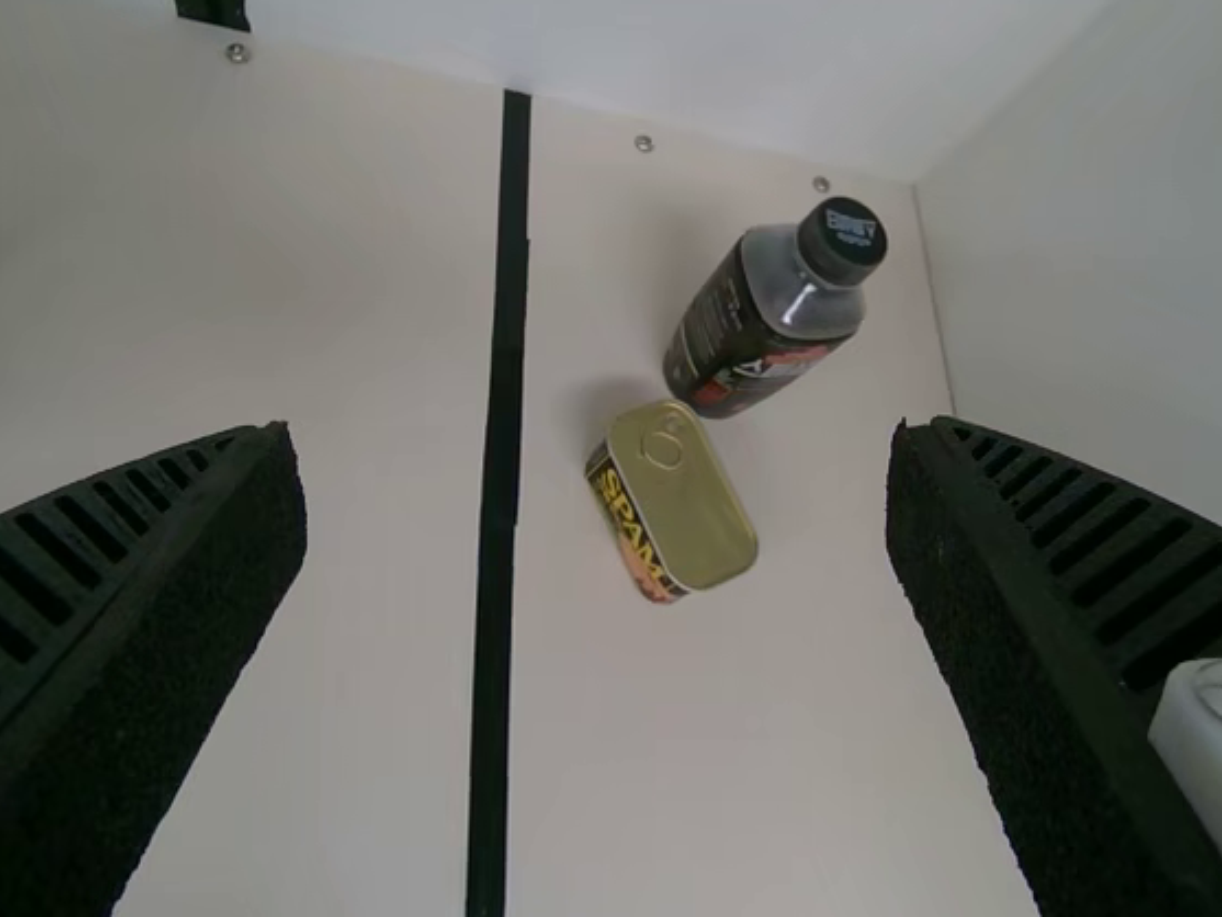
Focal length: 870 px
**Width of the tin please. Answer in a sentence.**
That'd be about 66 mm.

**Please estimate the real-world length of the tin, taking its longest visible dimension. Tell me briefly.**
Best guess, 99 mm.

